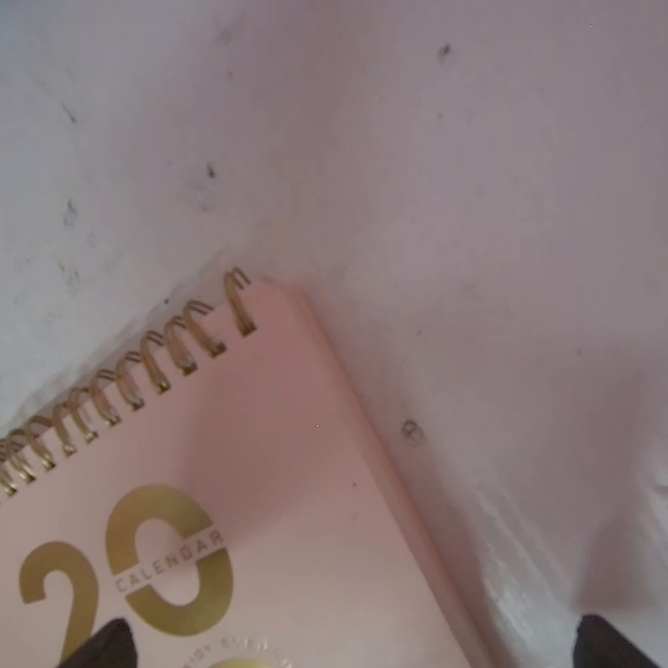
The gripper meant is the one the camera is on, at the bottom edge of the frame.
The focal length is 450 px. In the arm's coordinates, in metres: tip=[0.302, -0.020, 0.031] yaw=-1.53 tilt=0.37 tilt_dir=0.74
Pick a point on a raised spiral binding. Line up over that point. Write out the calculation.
Raised spiral binding: at (83, 430)
Where the gripper would land: (377, 596)
Gap right in the picture ≈ -0.081 m
Gap up in the picture ≈ 0.034 m
Picture right, in the arm's axes = (cos(yaw), sin(yaw)) = (cos(-1.53), sin(-1.53)) = (0.041, -0.999)
Picture up, in the arm's axes = (-sin(yaw), cos(yaw)) = (0.999, 0.041)
Move = gap right · picture right + gap up · picture up = -0.081 · (0.041, -0.999) + 0.034 · (0.999, 0.041) = (0.031, 0.082) m
Target = tip + move = (0.302, -0.020) + (0.031, 0.082) = (0.333, 0.062) m
Distance to move = √(0.031² + 0.082²) = 0.088 m
Lined up already (within 0.02 m)? 0.088 ≥ 0.02, so no
